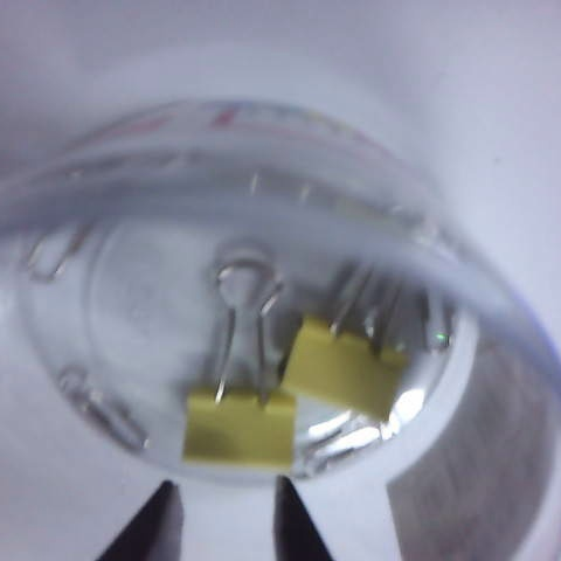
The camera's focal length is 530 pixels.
Can you tell how far the yellow clip at 332,368 is from the camera?

The yellow clip at 332,368 sits about 0.113 m away.

Tell me the horizontal and vertical moves to align the end effector with the yellow clip at 332,368.

0.020 m to the right and 0.008 m up to line up with the yellow clip at 332,368.

